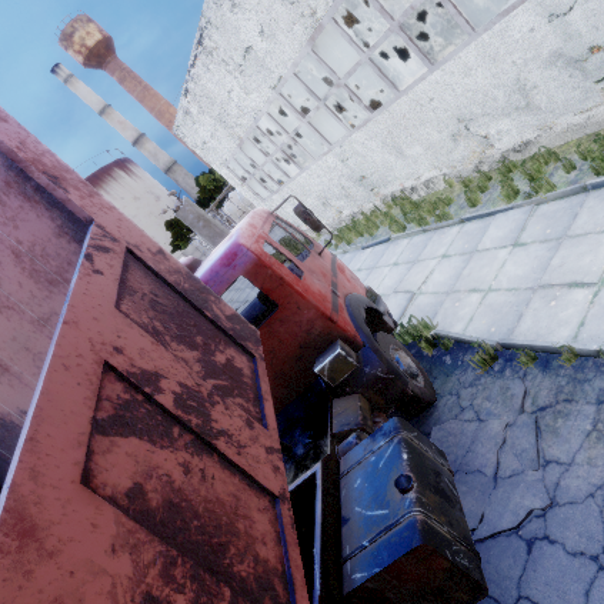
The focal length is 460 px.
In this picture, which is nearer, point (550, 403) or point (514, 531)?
point (514, 531)

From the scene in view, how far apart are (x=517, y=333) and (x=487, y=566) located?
296cm

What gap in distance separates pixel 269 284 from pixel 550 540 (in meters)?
3.77

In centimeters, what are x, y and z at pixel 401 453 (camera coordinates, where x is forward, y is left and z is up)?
(421, -92, -135)

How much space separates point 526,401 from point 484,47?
255 inches

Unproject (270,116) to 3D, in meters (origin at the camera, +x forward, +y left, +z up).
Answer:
(14.82, 1.00, 6.21)

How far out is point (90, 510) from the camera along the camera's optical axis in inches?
76.3

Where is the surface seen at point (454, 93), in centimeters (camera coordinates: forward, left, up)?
(922, -329, 447)

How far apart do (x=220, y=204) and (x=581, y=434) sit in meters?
58.7

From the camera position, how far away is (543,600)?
3965 mm

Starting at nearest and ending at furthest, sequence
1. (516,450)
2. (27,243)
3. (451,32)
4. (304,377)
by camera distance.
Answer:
(27,243) < (516,450) < (304,377) < (451,32)

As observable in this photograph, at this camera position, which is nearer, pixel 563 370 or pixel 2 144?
pixel 2 144

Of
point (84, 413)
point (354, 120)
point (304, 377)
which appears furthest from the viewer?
point (354, 120)

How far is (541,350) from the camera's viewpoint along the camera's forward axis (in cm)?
561

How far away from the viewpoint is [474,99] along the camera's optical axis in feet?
29.6

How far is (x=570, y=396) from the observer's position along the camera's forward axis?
494cm

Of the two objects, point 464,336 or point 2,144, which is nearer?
point 2,144

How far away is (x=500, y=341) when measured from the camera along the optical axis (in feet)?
20.3

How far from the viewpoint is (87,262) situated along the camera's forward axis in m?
2.91

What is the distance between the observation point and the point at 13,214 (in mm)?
3662

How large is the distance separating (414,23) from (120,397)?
735 inches

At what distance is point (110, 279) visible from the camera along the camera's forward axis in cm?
296

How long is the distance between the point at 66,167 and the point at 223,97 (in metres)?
13.7
